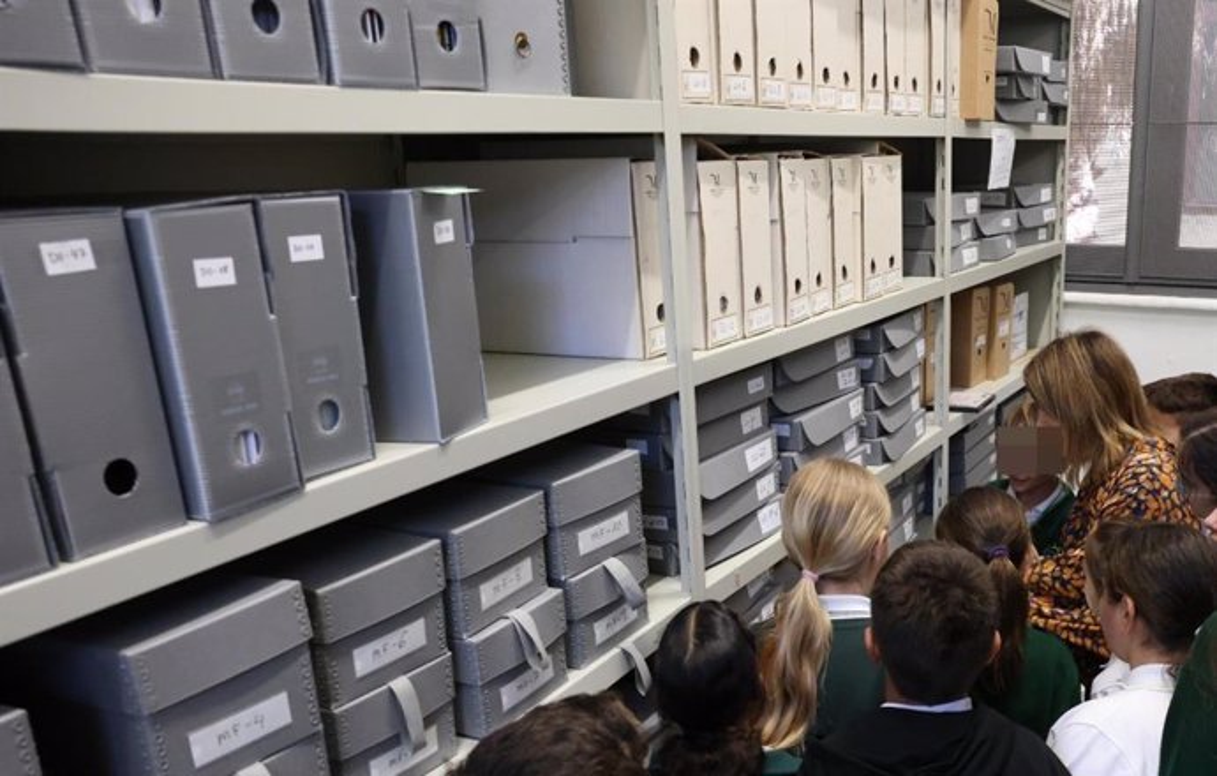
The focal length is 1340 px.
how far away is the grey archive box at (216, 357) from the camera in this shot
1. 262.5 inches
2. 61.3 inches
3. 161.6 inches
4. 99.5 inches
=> 2
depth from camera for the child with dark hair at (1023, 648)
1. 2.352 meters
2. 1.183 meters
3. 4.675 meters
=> 1
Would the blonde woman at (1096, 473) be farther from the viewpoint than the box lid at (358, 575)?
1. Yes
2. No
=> 1
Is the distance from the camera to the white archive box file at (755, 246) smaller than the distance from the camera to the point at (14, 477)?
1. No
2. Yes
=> 1
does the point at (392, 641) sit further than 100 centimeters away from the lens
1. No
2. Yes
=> 2
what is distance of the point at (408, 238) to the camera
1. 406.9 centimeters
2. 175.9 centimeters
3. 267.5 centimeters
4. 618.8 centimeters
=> 2
